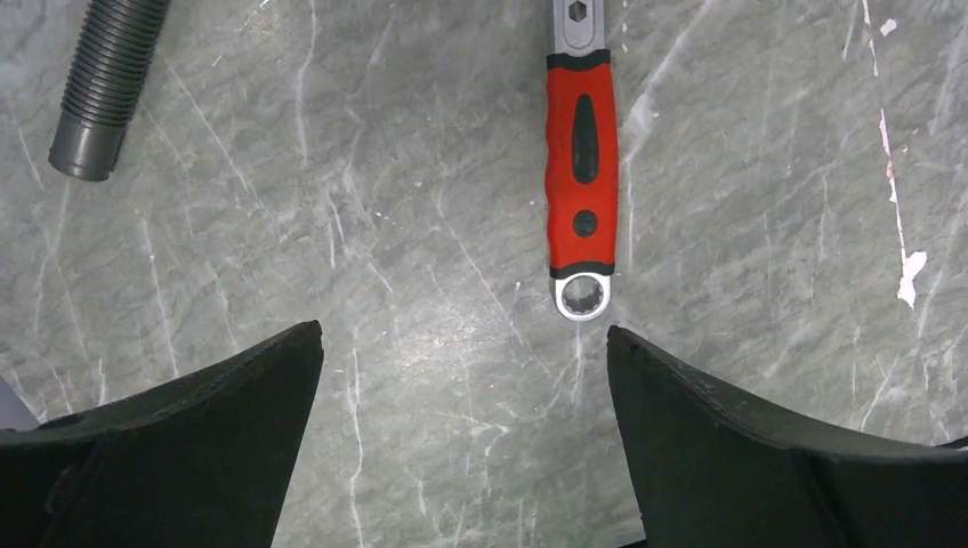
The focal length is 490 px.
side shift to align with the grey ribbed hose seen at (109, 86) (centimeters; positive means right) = -16.5
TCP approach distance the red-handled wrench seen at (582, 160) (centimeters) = 11.2
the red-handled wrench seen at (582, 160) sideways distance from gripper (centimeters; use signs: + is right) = 5.3
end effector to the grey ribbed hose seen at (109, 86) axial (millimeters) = 125
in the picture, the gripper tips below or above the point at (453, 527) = above
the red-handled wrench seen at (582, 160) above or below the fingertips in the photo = above
